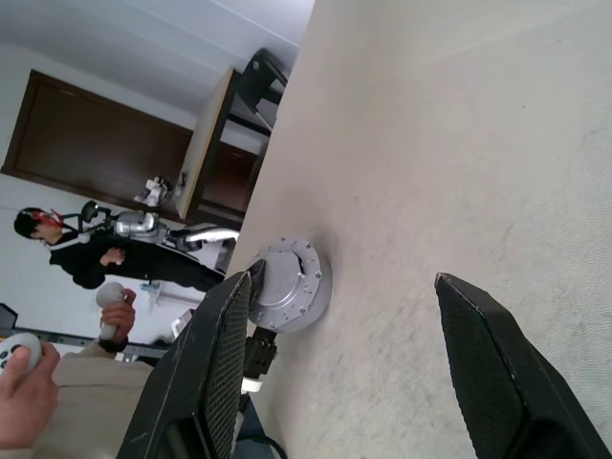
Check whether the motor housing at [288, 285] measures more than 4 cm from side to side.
Yes
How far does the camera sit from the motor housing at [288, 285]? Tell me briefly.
About 35.2 cm.
